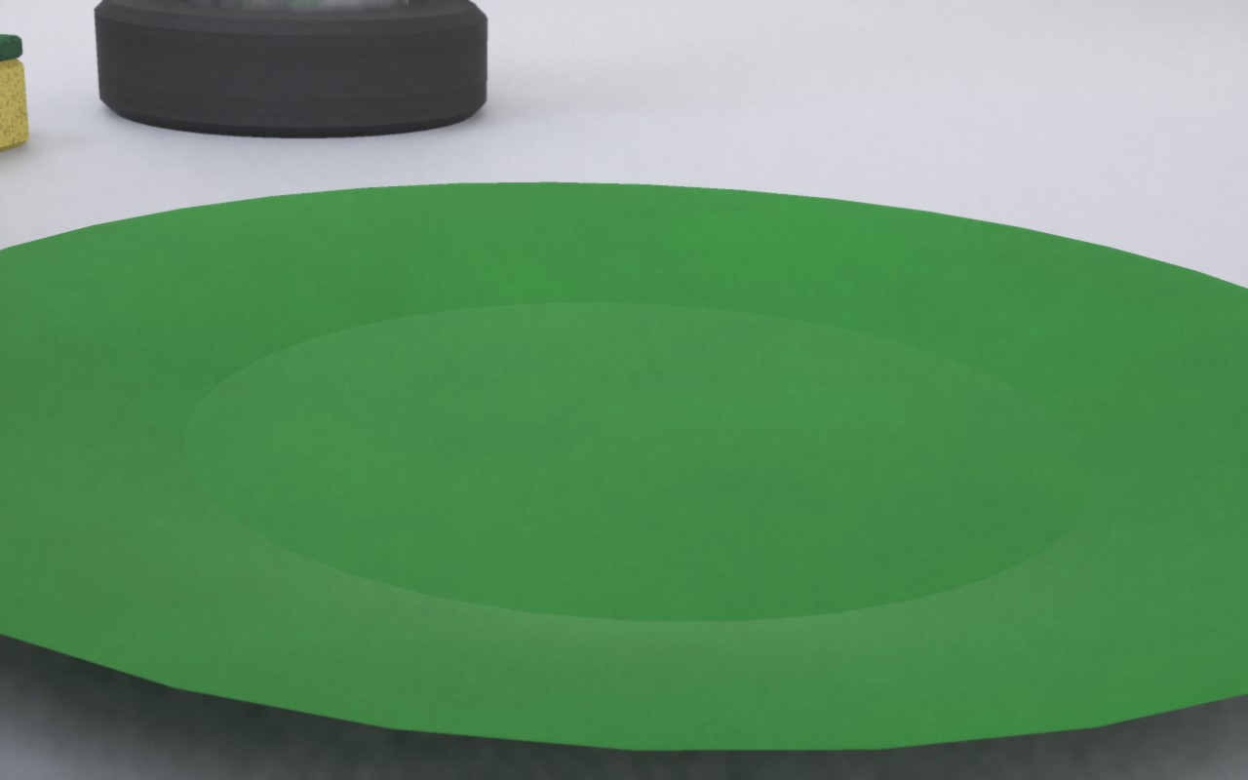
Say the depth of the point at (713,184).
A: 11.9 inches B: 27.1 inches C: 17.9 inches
C
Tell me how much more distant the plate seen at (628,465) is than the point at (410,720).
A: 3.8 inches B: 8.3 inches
A
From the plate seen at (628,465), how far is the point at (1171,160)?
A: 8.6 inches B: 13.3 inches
B
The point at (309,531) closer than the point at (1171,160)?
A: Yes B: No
A
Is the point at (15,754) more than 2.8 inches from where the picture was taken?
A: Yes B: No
A
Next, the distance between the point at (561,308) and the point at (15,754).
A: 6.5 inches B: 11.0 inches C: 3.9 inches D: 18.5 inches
A
